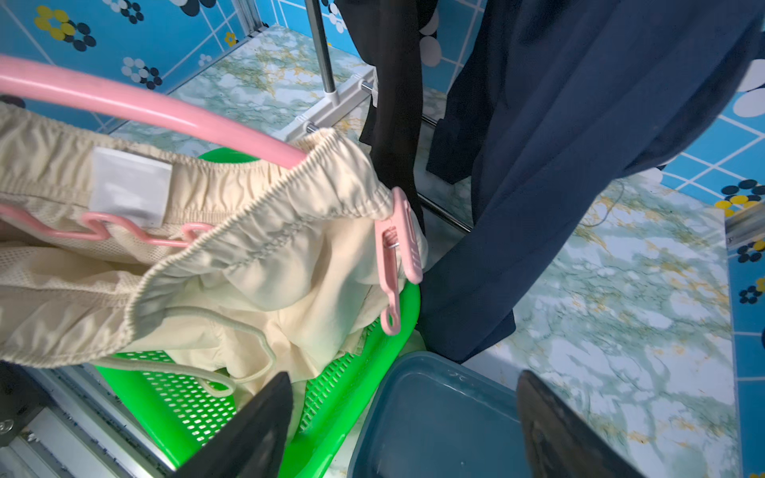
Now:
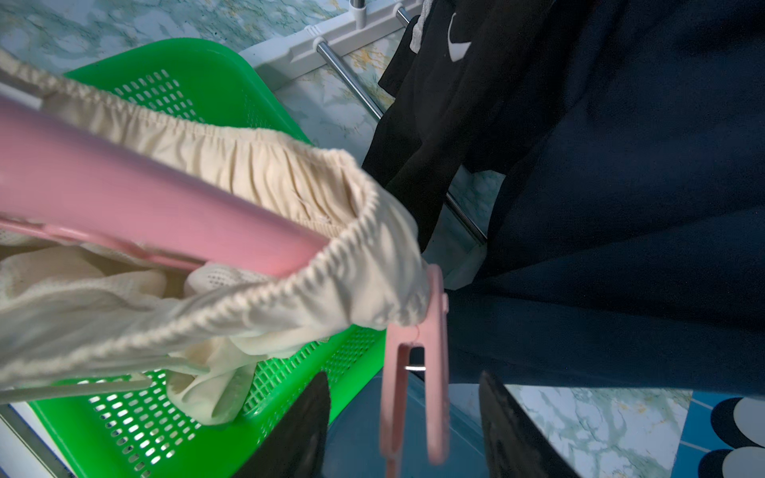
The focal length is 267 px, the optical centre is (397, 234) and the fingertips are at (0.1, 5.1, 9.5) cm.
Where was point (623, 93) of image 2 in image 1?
[513, 77]
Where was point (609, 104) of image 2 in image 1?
[510, 87]
